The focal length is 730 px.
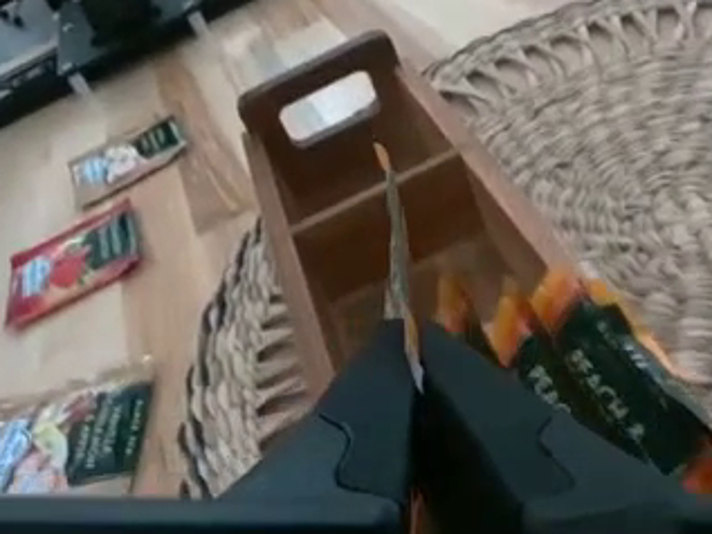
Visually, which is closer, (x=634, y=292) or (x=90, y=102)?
(x=634, y=292)

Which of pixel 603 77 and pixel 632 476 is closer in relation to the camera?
pixel 632 476

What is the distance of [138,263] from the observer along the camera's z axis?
36.5 centimetres

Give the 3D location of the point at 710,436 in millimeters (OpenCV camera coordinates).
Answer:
(61, 29, 128)

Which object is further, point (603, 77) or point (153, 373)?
point (603, 77)

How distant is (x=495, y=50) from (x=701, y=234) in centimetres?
17.6

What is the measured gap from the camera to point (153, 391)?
29.5cm

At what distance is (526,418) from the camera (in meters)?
0.075

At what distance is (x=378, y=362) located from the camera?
91 millimetres

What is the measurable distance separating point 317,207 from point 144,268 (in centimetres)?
10.3

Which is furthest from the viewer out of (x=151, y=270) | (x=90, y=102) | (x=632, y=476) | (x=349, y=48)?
(x=90, y=102)

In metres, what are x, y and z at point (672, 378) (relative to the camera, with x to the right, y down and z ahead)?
(0.061, 0.021, 0.143)

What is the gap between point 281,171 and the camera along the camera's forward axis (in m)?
0.310

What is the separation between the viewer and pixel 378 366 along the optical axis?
8.9 centimetres

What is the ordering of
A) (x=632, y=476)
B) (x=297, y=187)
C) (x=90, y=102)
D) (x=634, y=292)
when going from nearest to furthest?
(x=632, y=476) < (x=634, y=292) < (x=297, y=187) < (x=90, y=102)

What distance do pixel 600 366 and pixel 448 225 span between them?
0.387 ft

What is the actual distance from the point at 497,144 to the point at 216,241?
0.463 ft

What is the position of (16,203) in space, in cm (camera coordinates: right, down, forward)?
(-22.2, -4.2, 46.9)

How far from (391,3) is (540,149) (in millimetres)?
225

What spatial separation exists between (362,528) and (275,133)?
0.278 m

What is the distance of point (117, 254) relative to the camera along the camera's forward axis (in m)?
0.373

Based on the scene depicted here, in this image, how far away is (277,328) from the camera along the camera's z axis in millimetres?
293

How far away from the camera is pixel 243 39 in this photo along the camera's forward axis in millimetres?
534
